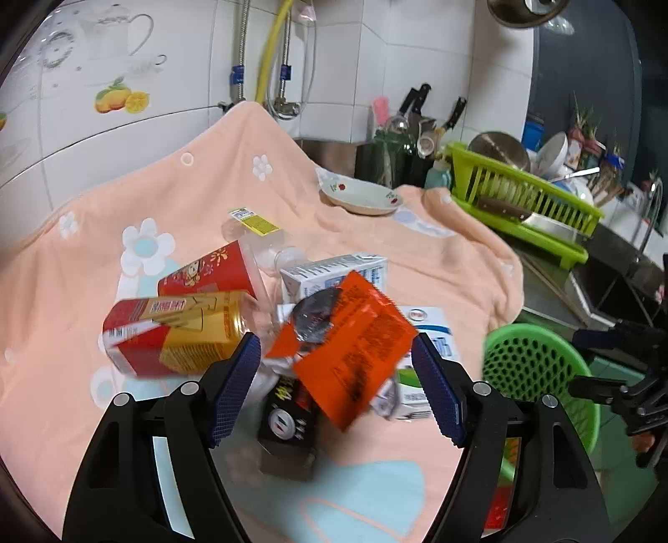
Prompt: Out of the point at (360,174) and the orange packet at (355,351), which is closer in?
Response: The orange packet at (355,351)

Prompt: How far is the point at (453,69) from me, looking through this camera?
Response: 0.543 m

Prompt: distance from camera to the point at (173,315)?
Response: 0.165 m

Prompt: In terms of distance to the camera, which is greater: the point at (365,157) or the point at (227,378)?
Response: The point at (365,157)

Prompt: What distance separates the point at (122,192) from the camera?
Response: 0.267 m

